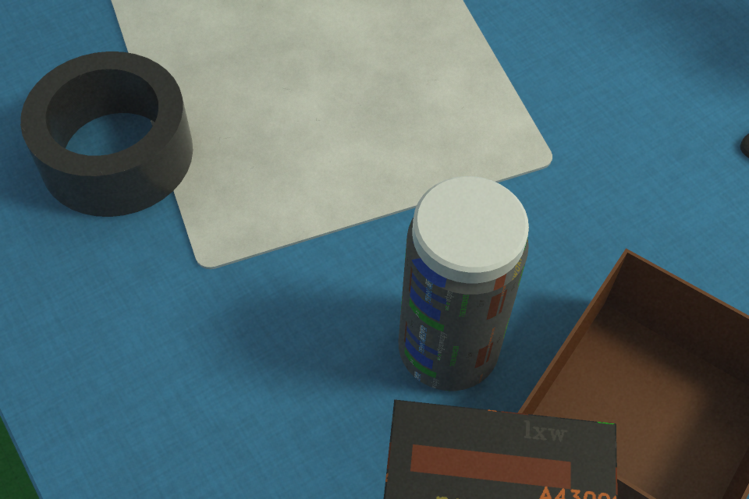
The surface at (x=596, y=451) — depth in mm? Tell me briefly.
The camera is 414 mm from the surface at (x=596, y=451).
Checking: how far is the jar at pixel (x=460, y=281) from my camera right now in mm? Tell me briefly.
I'd say 506 mm.
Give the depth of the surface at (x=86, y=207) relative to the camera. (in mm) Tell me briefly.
678 mm from the camera.
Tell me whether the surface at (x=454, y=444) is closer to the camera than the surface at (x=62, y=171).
Yes.
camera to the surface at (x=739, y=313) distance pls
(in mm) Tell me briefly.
The depth is 579 mm.
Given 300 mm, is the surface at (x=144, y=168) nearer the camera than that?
No.
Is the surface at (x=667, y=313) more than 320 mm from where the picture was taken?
Yes.
